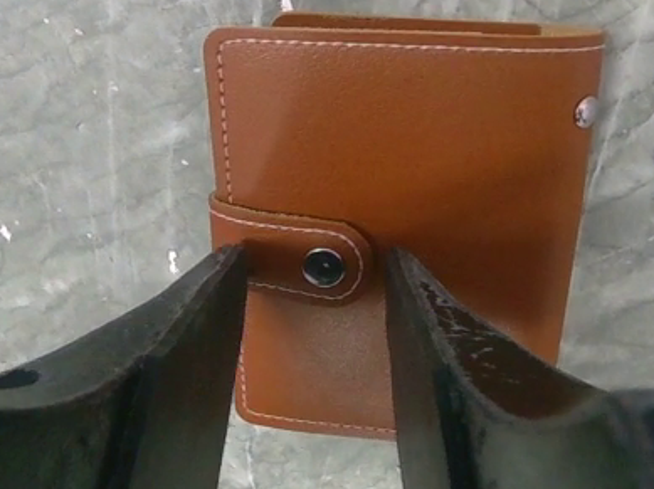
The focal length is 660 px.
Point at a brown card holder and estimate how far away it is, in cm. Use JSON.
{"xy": [431, 138], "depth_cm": 13.5}
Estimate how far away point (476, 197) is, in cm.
14.0
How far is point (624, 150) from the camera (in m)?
0.147
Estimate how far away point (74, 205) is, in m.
0.171
